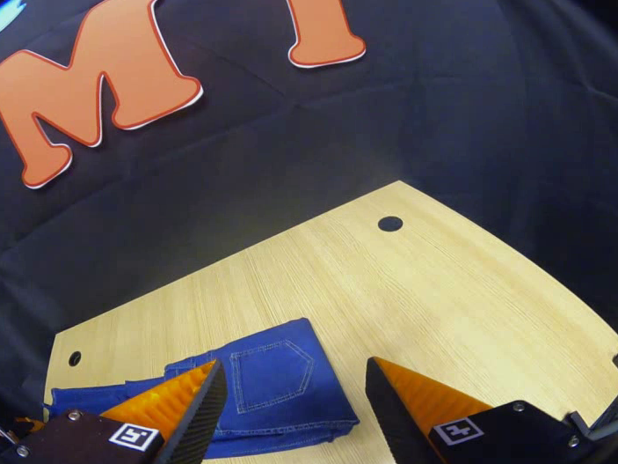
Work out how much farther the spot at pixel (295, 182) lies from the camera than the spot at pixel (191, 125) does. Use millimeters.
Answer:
164 millimetres.
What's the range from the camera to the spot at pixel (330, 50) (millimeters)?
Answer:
402 millimetres.
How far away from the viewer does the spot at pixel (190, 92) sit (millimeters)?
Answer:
355 millimetres.
